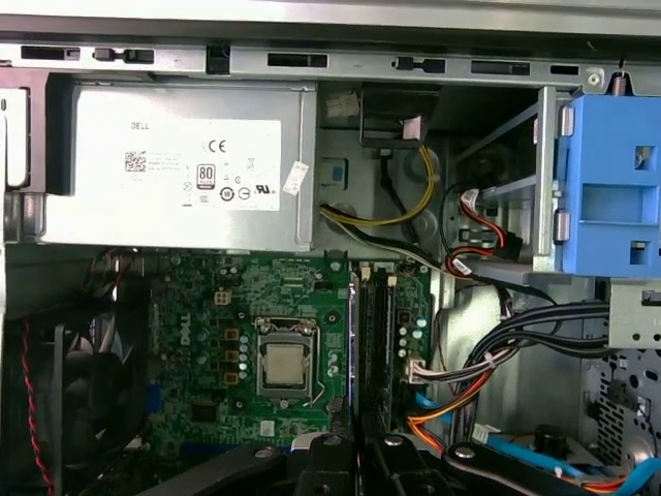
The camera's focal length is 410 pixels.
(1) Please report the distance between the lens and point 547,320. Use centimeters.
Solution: about 26.2 cm
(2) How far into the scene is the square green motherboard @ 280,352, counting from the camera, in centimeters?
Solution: about 33.3 cm
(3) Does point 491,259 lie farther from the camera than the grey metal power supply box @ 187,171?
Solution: yep
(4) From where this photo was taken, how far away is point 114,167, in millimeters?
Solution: about 194 mm
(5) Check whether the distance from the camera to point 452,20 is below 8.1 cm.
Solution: nope
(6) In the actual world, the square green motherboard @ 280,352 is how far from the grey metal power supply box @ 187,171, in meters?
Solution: about 0.186 m
